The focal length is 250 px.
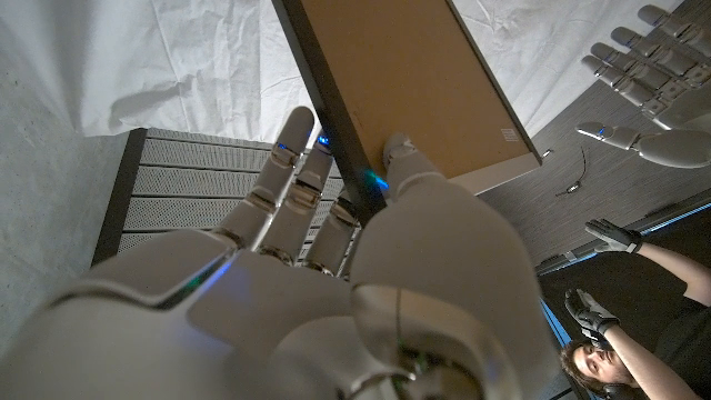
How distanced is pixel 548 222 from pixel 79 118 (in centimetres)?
248.3

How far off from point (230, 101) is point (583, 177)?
2125 mm

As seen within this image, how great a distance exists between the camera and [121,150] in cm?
139.2

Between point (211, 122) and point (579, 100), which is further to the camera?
point (579, 100)

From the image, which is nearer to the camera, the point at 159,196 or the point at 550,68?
the point at 550,68

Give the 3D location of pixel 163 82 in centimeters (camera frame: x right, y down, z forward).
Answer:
(-48.5, -29.5, 63.9)

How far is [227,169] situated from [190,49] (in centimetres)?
109.6

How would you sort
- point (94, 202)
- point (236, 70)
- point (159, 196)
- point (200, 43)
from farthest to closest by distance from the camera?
point (159, 196) > point (94, 202) > point (236, 70) > point (200, 43)

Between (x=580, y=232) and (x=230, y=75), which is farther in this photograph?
(x=580, y=232)

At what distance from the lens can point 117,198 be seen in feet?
4.174

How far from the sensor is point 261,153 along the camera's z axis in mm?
1753

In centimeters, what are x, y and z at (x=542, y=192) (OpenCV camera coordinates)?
(144.8, -9.2, 185.8)

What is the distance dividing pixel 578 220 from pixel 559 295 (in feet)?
1.618

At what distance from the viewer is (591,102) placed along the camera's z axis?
1618 mm

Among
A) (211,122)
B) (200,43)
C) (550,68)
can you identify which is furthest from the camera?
(550,68)

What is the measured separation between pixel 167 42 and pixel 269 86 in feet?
0.766

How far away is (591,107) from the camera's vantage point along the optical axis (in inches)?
63.71

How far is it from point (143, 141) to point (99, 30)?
1210 millimetres

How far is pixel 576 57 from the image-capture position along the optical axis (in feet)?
2.740

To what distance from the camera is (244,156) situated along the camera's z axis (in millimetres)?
1690

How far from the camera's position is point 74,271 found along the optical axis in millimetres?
986

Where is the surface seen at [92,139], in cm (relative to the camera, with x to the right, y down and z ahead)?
(-114.6, -27.3, 109.3)

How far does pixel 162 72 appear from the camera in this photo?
0.619 meters
